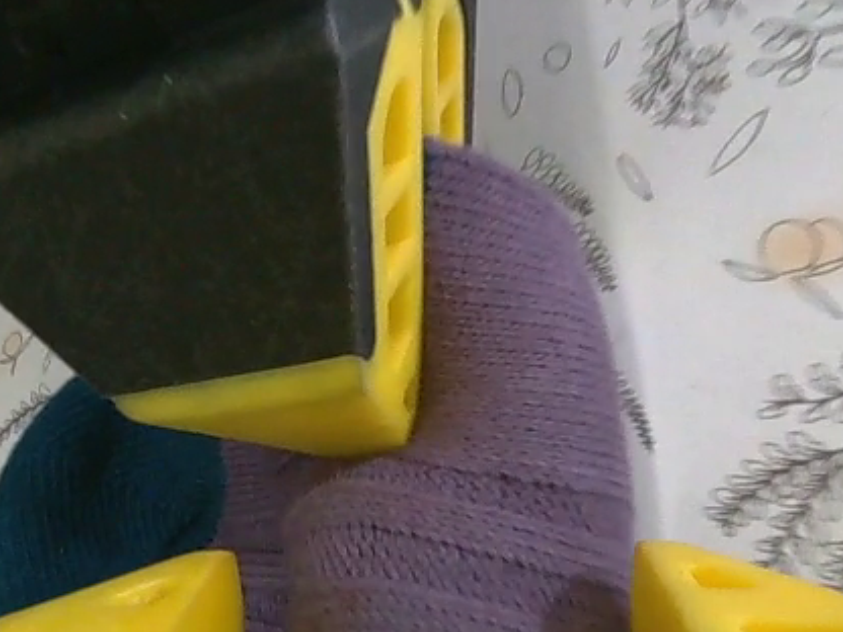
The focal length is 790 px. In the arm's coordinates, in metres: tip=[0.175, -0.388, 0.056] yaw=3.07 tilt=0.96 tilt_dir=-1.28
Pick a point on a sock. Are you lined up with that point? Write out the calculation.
Sock: at (446, 618)
Where the gripper would land, going straight down: (429, 585)
Error right in the picture ≈ 0.002 m
Error up in the picture ≈ -0.004 m
Picture right, in the arm's axes = (cos(yaw), sin(yaw)) = (cos(3.07), sin(3.07)) = (-0.997, 0.072)
Picture up, in the arm's axes = (-sin(yaw), cos(yaw)) = (-0.072, -0.997)
Move = error right × picture right + error up × picture up = 0.002 × (-0.997, 0.072) + (-0.004) × (-0.072, -0.997) = (-0.002, 0.004) m
New position = tip + move = (0.175, -0.388) + (-0.002, 0.004) = (0.173, -0.384) m
Distance to move = √((-0.002)² + 0.004²) = 0.004 m
Lined up (within 0.02 m)? 0.004 < 0.02, so yes
